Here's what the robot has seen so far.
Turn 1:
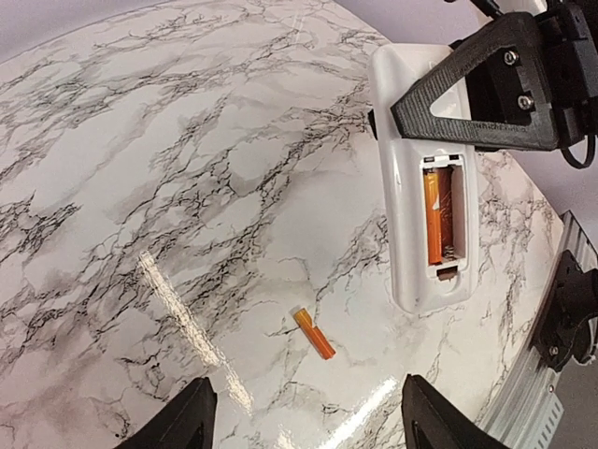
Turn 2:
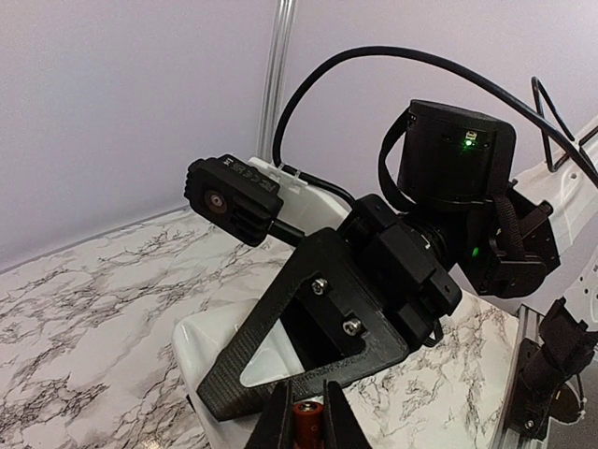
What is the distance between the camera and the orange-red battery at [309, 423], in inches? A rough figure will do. ~3 inches
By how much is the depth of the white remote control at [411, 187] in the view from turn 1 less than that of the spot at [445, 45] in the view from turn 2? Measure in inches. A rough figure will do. 14 inches
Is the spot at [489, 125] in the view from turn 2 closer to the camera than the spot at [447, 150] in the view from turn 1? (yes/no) No
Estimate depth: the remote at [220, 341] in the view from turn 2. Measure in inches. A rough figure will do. ~5 inches
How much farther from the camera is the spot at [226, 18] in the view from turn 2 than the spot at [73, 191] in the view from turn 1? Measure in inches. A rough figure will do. 14 inches
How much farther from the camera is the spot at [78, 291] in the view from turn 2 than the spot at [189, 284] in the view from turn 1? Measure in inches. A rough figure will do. 7 inches
